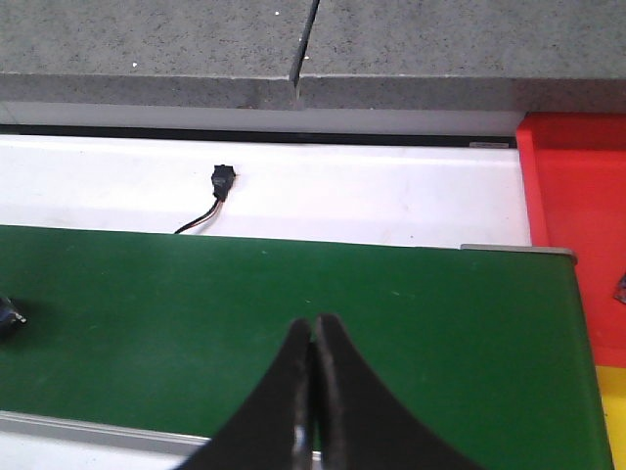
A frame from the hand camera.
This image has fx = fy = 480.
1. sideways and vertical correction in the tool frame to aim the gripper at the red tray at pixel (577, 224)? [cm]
right: 23.5 cm / down: 8.3 cm
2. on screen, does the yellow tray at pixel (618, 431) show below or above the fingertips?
below
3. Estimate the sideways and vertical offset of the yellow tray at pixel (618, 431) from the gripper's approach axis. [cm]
right: 21.0 cm / down: 18.1 cm
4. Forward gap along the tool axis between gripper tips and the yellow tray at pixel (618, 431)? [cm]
16.8 cm
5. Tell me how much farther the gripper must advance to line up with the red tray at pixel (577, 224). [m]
0.312 m
